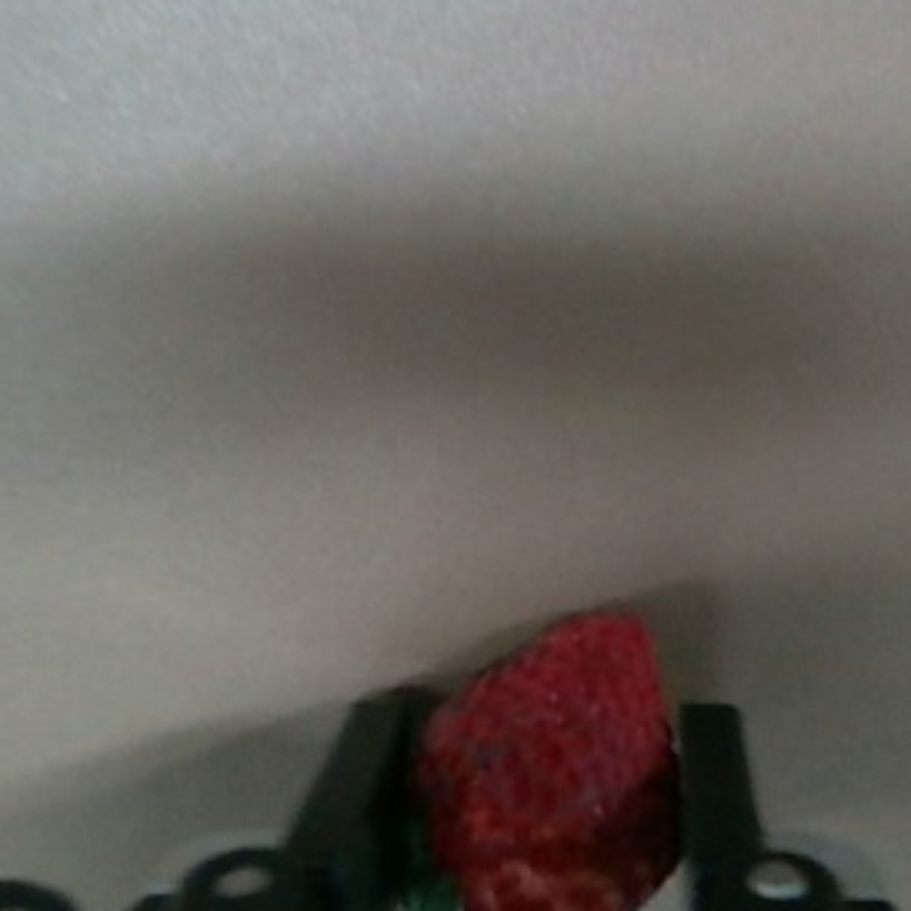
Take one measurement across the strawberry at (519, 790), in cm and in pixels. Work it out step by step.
Actual size ≈ 2.8 cm
Opposite edges: (414, 785), (674, 798)
Size in pixels = √((674 - 414)² + (798 - 785)²) = 260 px
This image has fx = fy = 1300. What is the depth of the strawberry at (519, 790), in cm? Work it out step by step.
Distance from the camera = focal length · actual size / size in pixels = 1300 · 2.8 / 260 = 14.0 cm
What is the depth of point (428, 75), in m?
0.141
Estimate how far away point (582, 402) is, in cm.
15.0
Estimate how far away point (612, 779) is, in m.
0.137
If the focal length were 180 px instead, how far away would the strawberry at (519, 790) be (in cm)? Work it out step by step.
Distance from the camera = focal length · actual size / size in pixels = 180 · 2.8 / 260 = 1.9 cm
